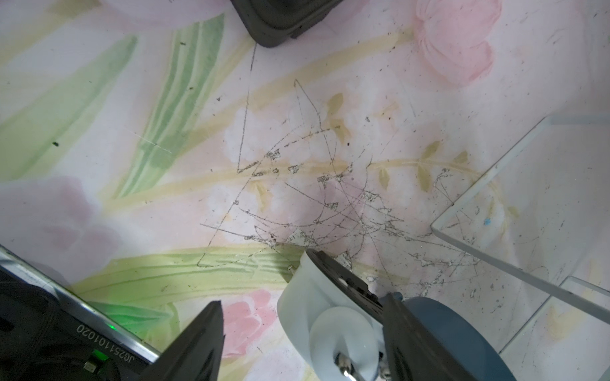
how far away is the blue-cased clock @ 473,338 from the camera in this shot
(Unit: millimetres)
Depth: 166 millimetres.
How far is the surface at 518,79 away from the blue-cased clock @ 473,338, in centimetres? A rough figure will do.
Just about 25 centimetres.
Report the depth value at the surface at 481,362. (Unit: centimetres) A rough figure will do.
I'd say 16 centimetres.
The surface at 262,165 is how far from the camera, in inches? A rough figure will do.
About 7 inches.
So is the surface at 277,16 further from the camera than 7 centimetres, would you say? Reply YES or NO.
YES
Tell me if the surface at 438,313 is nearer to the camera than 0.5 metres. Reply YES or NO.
YES
